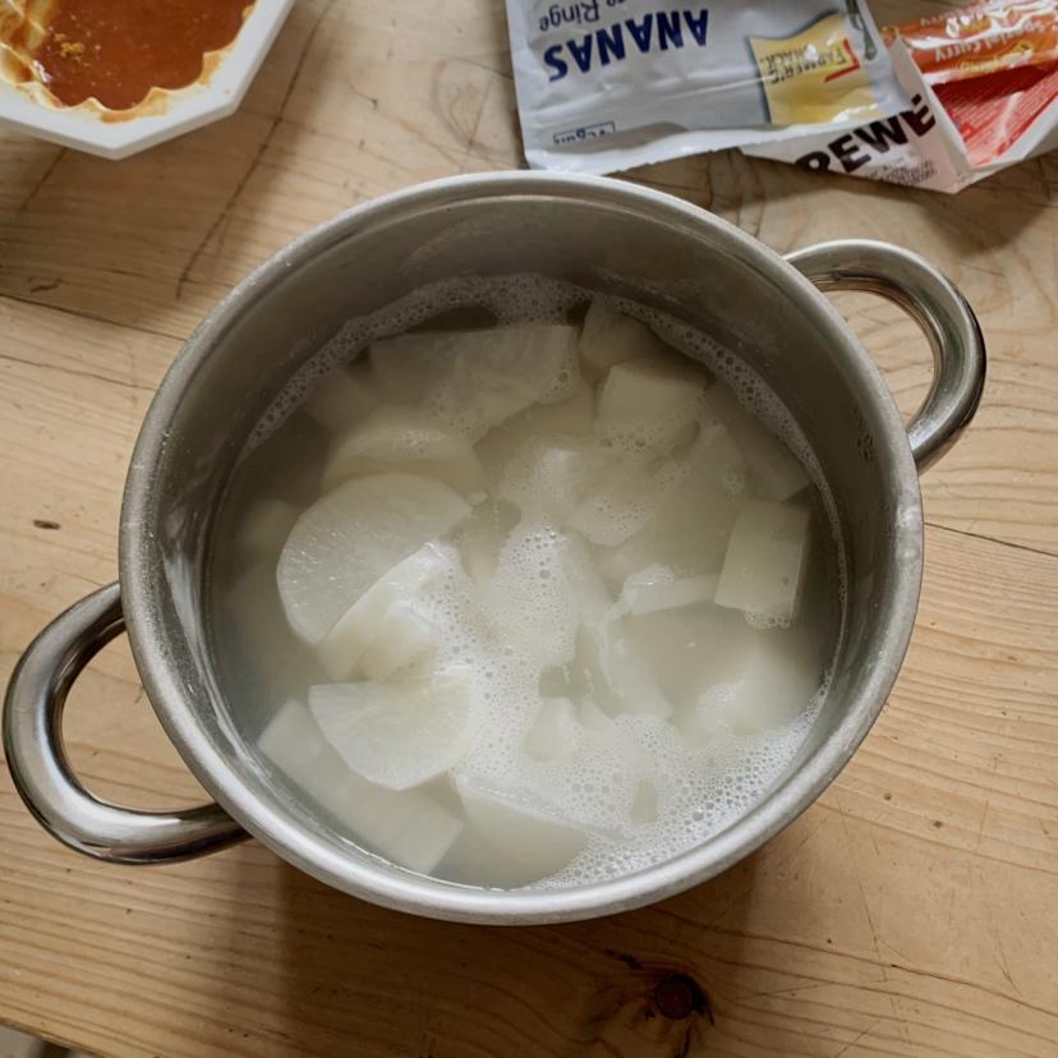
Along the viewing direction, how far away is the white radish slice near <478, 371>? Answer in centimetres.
~54.6 cm.
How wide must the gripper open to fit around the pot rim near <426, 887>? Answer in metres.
~0.202 m.
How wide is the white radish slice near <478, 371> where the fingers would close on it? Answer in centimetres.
~3.4 cm.
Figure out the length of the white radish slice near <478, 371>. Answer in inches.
~2.5 in.
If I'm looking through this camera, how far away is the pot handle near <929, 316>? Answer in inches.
~18.5 in.
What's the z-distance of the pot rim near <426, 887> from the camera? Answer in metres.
~0.422 m.
